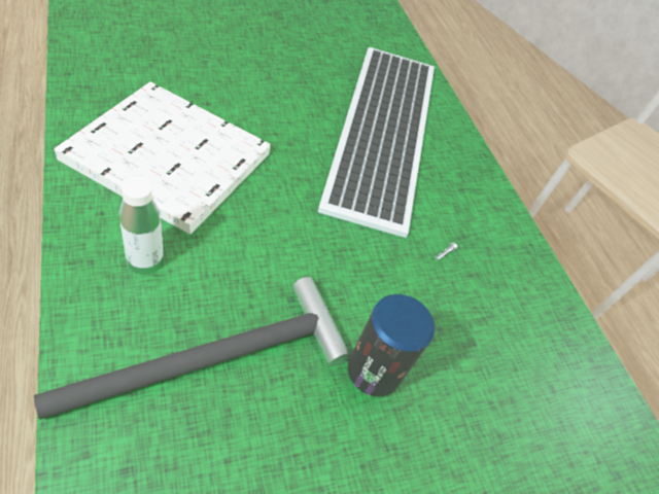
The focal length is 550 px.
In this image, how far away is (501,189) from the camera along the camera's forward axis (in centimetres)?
88.9

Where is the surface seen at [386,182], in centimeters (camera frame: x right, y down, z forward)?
(8.6, -9.6, 82.3)

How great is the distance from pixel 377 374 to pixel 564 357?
28.5 centimetres

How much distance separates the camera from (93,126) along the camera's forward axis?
77.2cm

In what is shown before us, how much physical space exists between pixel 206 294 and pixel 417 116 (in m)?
0.491

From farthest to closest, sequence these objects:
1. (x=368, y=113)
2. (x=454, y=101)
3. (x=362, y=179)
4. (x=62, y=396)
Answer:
(x=454, y=101) > (x=368, y=113) > (x=362, y=179) > (x=62, y=396)

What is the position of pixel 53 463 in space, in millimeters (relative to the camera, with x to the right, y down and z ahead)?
(-263, 206, 523)

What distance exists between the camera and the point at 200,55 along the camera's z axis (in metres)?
0.952

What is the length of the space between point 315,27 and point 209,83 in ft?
0.947

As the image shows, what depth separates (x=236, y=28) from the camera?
3.356 ft

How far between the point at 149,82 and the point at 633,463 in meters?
0.837

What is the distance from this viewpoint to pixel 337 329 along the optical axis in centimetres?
64.7

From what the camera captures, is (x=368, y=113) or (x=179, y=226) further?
(x=368, y=113)

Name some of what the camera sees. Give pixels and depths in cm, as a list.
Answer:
- can (390, 344): 53.5 cm
- keyboard (380, 145): 87.6 cm
- bottle (141, 226): 59.6 cm
- box (166, 153): 76.7 cm

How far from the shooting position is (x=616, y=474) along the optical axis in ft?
2.055

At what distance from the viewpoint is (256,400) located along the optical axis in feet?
1.963

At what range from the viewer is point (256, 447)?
1.865ft

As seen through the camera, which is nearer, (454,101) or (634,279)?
(454,101)
